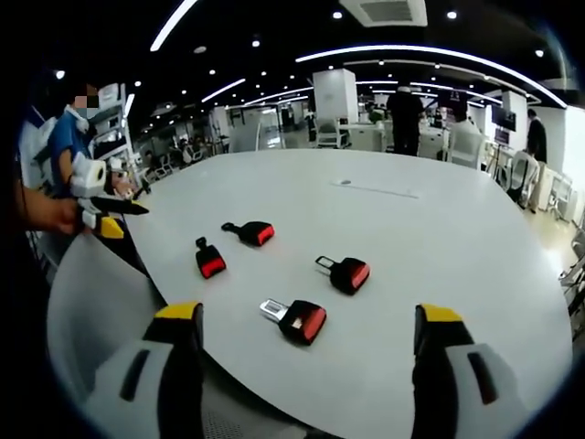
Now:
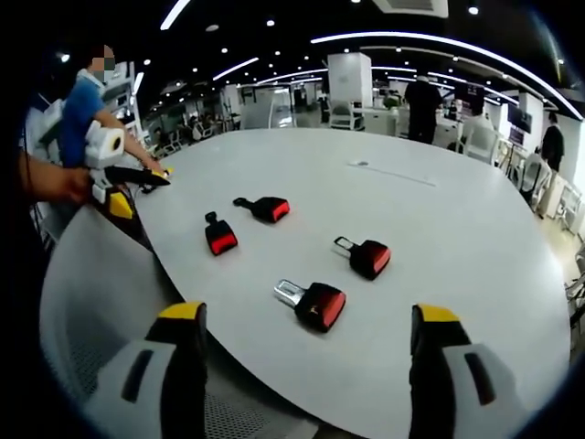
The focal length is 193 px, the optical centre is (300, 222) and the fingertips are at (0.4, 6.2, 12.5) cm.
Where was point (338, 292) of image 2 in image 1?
[318, 307]
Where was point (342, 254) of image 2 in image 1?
[323, 272]
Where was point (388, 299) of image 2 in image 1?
[368, 312]
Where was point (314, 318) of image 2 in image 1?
[297, 333]
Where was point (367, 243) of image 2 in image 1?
[347, 261]
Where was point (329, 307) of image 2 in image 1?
[309, 322]
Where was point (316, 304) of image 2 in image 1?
[297, 319]
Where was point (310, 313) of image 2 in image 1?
[292, 328]
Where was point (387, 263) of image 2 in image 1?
[366, 278]
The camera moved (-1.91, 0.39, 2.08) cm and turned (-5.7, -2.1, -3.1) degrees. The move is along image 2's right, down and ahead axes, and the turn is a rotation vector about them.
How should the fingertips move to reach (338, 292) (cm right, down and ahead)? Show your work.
Match in image 1: (318, 307)
Lens distortion: too large to triangulate
Estimated depth ≈ 21.0 cm
Right of the camera ≈ 4.4 cm
Down from the camera ≈ 8.1 cm
Offset = (right, down, depth) - fingertips = (4.4, 8.1, 21.0) - (0.4, 6.2, 12.5) = (4.0, 1.9, 8.5) cm
Would the fingertips close on that exact spot? no
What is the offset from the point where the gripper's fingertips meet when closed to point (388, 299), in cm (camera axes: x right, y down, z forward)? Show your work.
Match in image 1: (368, 312)
Lens distortion: too large to triangulate
Estimated depth ≈ 22.1 cm
Right of the camera ≈ 11.5 cm
Down from the camera ≈ 10.2 cm
Offset = (right, down, depth) - fingertips = (11.5, 10.2, 22.1) - (0.4, 6.2, 12.5) = (11.1, 4.0, 9.6) cm
Would the fingertips close on that exact spot? no
